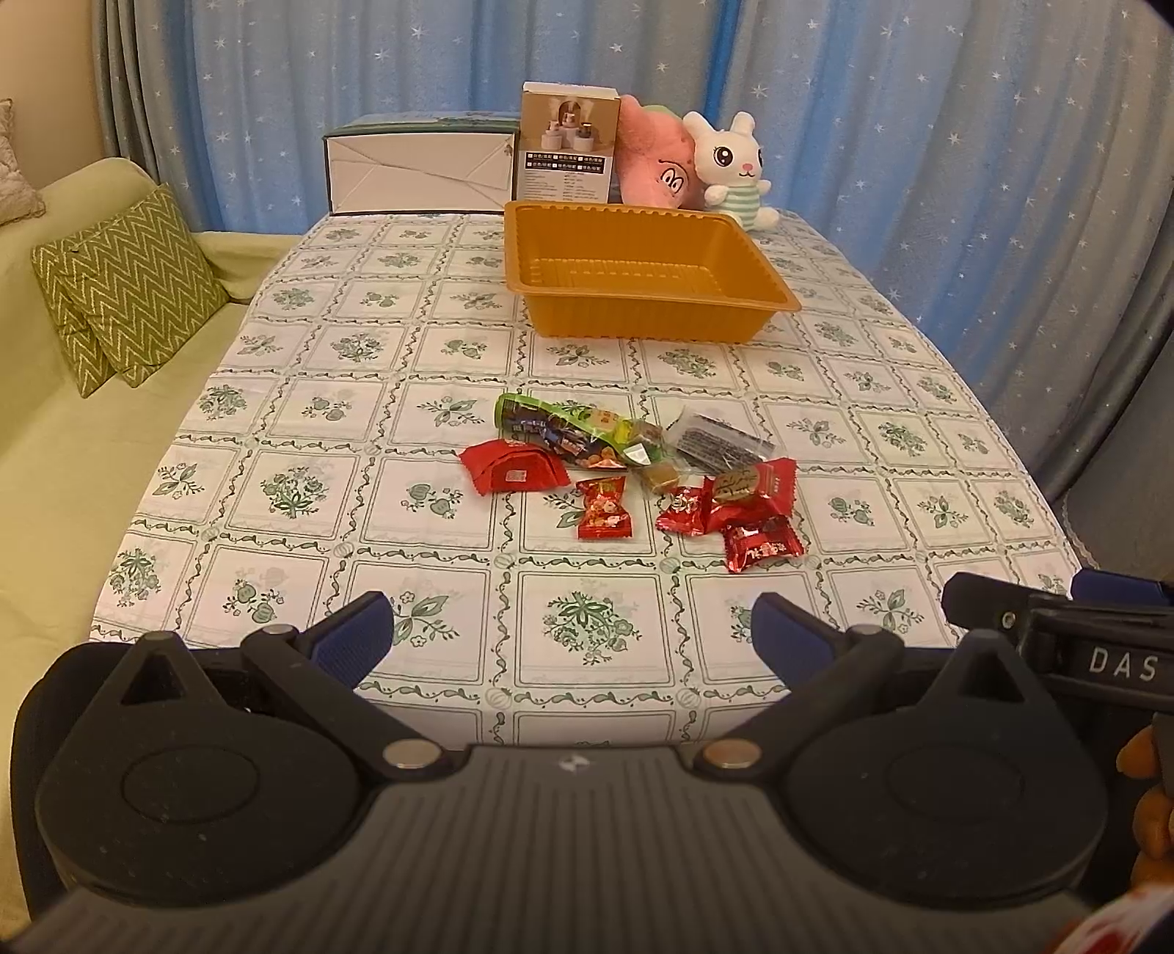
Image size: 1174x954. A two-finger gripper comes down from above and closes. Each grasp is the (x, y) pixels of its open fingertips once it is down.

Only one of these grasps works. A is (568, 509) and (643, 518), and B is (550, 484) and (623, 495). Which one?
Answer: A

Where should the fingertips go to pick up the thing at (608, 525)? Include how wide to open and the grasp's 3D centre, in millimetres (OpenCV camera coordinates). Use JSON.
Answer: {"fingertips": [[564, 509], [642, 510]], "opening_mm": 51, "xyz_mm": [20, 30, 353]}

